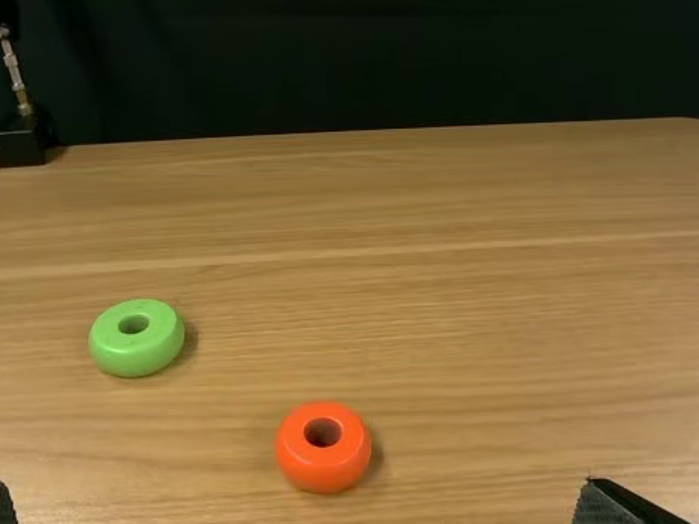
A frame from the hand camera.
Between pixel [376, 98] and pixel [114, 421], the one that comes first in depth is pixel [114, 421].
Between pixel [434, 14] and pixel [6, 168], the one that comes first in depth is pixel [6, 168].
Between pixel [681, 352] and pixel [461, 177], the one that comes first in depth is pixel [681, 352].
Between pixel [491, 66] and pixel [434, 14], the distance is 9.0 centimetres.
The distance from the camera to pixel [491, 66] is 69.3 centimetres.
